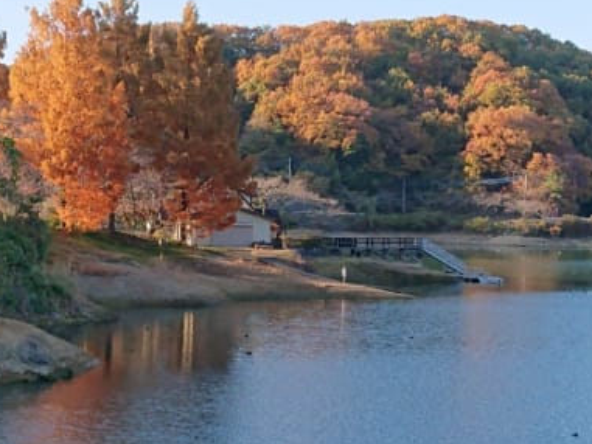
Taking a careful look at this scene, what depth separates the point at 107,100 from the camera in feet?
151

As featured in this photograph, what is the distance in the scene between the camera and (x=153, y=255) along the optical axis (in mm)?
47926

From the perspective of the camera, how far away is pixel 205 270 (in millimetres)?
47550

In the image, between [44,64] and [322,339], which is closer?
[322,339]

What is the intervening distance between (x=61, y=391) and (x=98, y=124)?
21819mm

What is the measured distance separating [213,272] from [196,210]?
5.10 m

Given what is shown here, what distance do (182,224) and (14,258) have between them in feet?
56.6

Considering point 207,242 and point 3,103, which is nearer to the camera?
point 3,103

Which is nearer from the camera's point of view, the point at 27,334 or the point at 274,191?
the point at 27,334

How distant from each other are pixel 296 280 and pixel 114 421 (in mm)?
26559

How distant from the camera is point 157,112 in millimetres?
50686

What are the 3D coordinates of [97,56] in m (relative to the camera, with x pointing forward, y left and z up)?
(46.99, 9.07, 7.54)

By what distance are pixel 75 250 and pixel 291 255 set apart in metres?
13.6

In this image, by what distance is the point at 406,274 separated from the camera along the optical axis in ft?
191

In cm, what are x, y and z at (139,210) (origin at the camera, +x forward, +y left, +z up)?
(5217, 790, 59)

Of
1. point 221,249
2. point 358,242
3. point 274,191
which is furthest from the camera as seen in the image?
point 274,191

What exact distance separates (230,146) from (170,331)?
696 inches

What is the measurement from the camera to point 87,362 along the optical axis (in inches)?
1144

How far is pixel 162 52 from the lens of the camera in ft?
173

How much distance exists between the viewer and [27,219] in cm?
4038

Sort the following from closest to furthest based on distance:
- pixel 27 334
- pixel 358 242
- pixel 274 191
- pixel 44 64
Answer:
pixel 27 334 → pixel 44 64 → pixel 358 242 → pixel 274 191

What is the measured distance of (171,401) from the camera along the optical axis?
25032 mm

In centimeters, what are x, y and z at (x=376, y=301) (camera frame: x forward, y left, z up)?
(4719, -364, -360)
